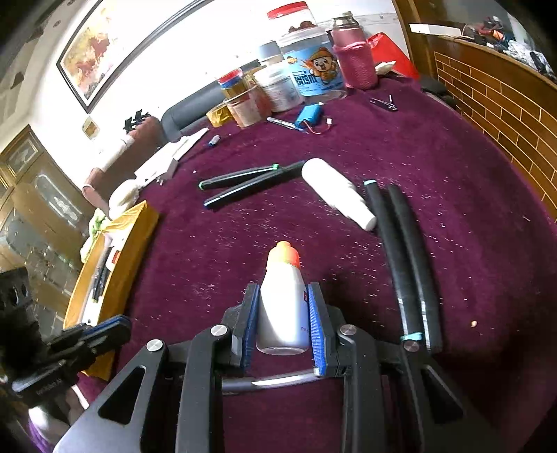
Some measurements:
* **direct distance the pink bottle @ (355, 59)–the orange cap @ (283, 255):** 42.0 centimetres
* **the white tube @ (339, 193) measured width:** 2.9 centimetres
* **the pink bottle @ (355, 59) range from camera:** 29.4 centimetres
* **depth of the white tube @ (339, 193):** 18.0 centimetres
